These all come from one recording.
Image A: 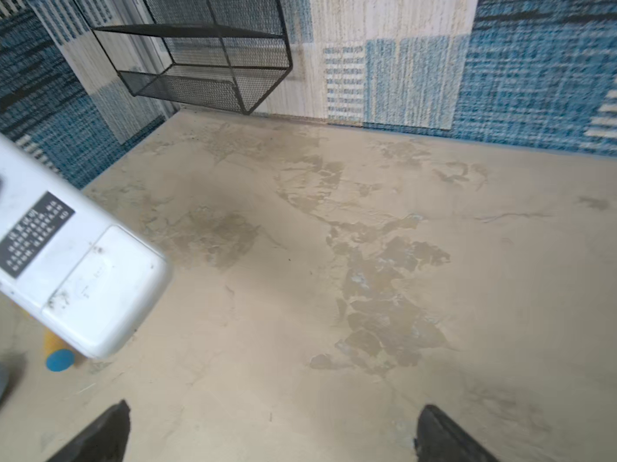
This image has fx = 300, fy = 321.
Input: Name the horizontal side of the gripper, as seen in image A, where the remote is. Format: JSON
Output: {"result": "left"}
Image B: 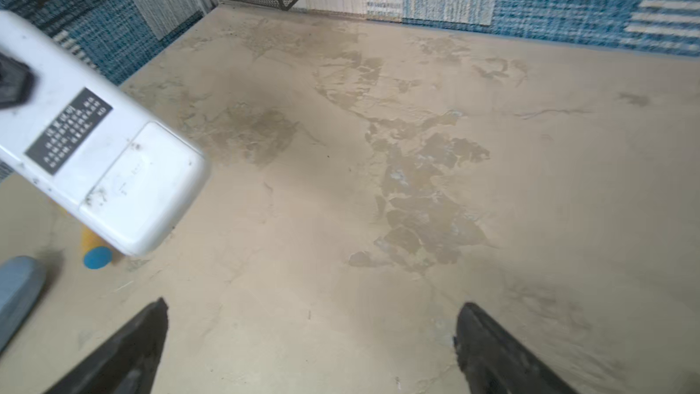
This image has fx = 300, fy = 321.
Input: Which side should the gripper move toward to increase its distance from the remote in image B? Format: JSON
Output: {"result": "right"}
